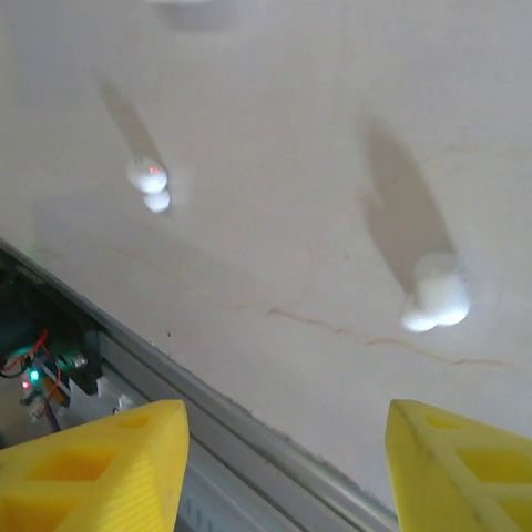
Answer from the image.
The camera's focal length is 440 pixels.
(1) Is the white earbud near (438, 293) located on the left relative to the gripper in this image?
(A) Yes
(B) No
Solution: B
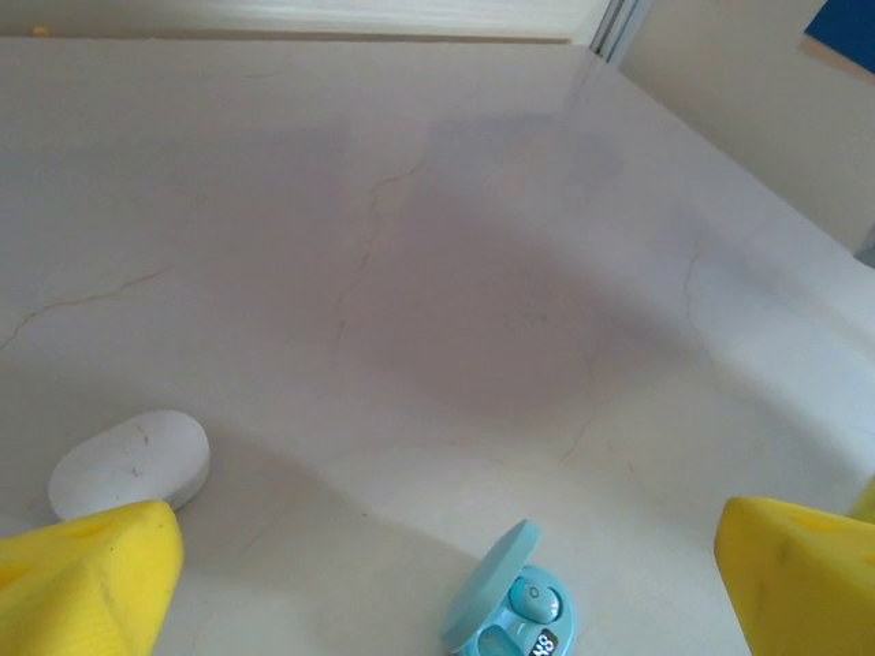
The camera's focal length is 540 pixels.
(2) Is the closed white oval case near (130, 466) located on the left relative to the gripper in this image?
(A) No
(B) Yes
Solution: B
